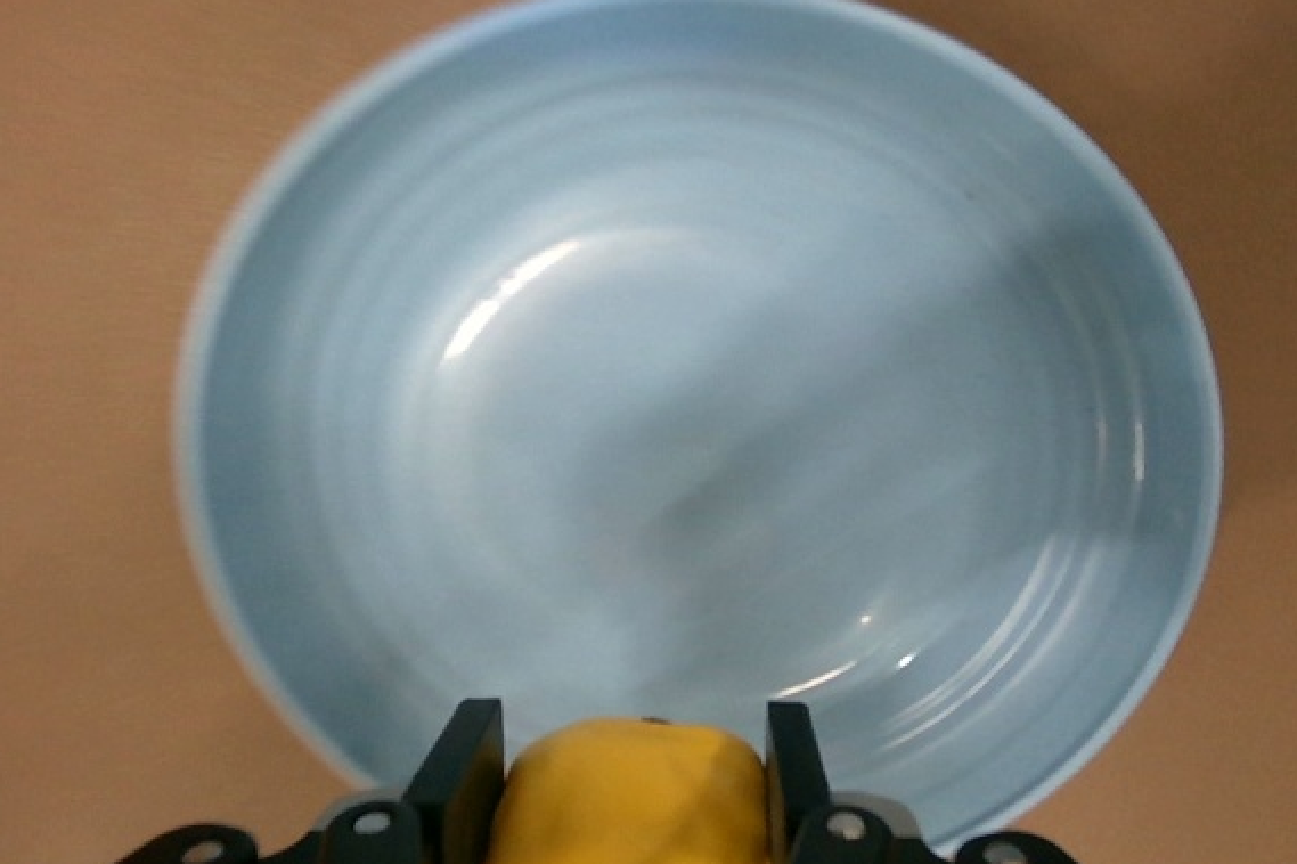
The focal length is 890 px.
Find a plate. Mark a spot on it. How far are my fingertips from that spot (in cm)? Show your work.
Where the fingertips would meet: at (637, 749), depth ≈ 16.4 cm
Plate: at (694, 349), depth ≈ 19.1 cm
Ahead = object depth - fingertip depth = 19.1 - 16.4 = 2.7 cm
Right of the fingertips ≈ 1.0 cm
Down from the fingertips ≈ -7.7 cm
Straight-line distance = √(ahead² + right² + down²) = √(2.7² + 1.0² + (-7.7)²) = 8.2 cm
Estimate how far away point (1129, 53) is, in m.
0.167
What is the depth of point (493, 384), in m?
0.197
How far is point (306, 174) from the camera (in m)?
0.167
